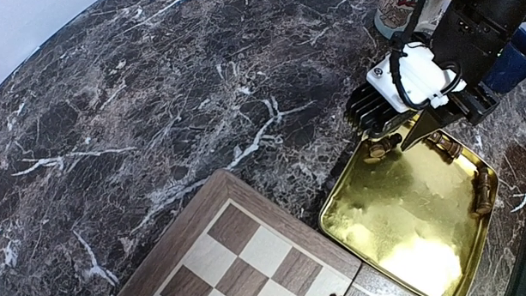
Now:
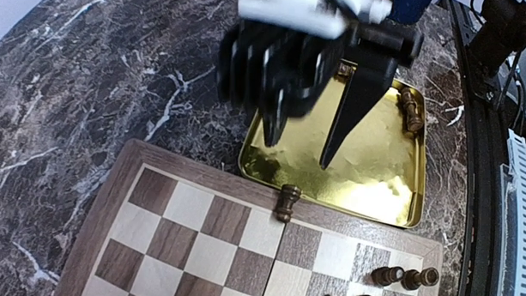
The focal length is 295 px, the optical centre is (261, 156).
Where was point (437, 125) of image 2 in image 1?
[502, 210]
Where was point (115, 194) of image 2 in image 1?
[195, 222]
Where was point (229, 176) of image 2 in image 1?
[309, 230]
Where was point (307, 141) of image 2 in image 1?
[384, 205]
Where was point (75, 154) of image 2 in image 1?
[154, 160]
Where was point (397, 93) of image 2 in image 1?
[475, 170]
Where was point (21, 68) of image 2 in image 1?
[107, 48]
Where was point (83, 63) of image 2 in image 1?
[175, 61]
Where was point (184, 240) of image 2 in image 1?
[254, 283]
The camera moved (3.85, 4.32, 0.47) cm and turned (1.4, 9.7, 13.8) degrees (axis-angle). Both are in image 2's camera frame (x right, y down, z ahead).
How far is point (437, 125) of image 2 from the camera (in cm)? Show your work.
In image 1: (502, 210)
Lens distortion: too large to triangulate
Depth by eye ≈ 30.6 cm
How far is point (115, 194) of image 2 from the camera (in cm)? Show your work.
In image 1: (195, 222)
Lens distortion: too large to triangulate
Depth by eye ≈ 20.6 cm
